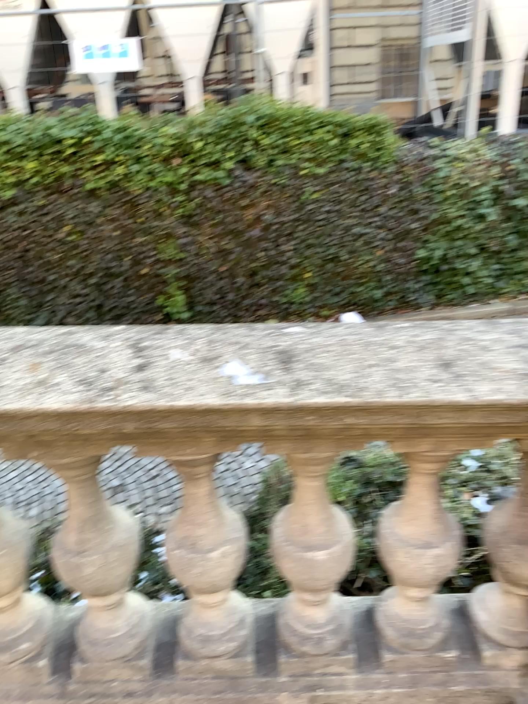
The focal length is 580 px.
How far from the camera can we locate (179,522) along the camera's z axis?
133cm

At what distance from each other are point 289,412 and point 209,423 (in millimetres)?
145

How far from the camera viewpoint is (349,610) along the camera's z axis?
1578 mm

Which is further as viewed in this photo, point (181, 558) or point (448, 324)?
point (181, 558)

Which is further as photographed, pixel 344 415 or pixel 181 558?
pixel 181 558

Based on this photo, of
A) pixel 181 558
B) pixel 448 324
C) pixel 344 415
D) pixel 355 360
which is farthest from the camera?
pixel 181 558

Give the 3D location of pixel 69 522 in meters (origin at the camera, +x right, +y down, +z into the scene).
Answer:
(-0.44, 0.41, 1.33)

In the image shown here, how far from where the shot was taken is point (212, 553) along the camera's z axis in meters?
1.34

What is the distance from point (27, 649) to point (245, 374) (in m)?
0.98

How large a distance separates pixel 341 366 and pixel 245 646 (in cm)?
88

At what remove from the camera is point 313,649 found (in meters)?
1.48

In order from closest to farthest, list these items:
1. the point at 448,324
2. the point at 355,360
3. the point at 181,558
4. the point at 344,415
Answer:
the point at 344,415 → the point at 355,360 → the point at 448,324 → the point at 181,558

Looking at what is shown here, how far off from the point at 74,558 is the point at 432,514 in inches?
32.6

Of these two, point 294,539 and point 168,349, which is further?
point 294,539

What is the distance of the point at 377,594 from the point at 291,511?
80cm

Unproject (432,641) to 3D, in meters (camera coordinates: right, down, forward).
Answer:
(0.43, 0.76, 1.49)

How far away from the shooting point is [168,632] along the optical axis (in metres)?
1.50

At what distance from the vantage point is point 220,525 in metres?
1.35

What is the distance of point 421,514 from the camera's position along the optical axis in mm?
1345

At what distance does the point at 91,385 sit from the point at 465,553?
1.01 m

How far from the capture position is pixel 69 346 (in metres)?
1.15

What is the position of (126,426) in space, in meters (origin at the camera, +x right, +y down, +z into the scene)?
(-0.24, 0.15, 1.04)

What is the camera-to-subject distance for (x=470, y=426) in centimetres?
109
